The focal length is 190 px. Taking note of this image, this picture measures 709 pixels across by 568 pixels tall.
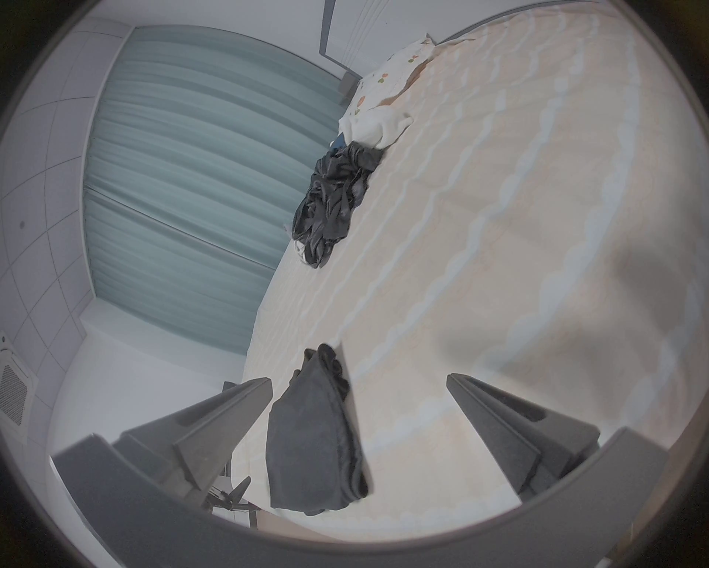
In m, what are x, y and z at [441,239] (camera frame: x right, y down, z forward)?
(0.082, -0.042, 0.169)

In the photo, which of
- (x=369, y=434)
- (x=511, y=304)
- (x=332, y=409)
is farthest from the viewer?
(x=332, y=409)

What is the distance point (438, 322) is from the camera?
143 mm

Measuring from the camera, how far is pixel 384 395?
160 millimetres

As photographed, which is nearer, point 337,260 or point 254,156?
point 337,260

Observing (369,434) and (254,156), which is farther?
(254,156)

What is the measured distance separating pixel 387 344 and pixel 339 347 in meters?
0.096

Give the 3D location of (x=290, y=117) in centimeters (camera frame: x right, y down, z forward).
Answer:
(-47.1, -123.4, 109.6)

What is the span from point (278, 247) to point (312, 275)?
137.0cm

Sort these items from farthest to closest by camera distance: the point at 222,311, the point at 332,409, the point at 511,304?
the point at 222,311 → the point at 332,409 → the point at 511,304

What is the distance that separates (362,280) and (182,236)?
2017 mm

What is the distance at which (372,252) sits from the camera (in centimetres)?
27.4

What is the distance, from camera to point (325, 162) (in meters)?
0.412

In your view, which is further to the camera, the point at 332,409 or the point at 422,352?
the point at 332,409

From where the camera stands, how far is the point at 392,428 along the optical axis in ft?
0.451

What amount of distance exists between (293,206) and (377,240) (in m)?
1.473

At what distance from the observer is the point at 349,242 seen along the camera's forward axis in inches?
14.16

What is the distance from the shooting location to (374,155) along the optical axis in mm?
374

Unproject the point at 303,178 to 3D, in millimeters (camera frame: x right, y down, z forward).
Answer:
(-403, -848, 1391)

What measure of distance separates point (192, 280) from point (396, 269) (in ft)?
7.479

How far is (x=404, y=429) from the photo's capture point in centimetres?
12.8

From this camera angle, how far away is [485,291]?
0.117 meters

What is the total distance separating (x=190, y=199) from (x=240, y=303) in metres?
1.197
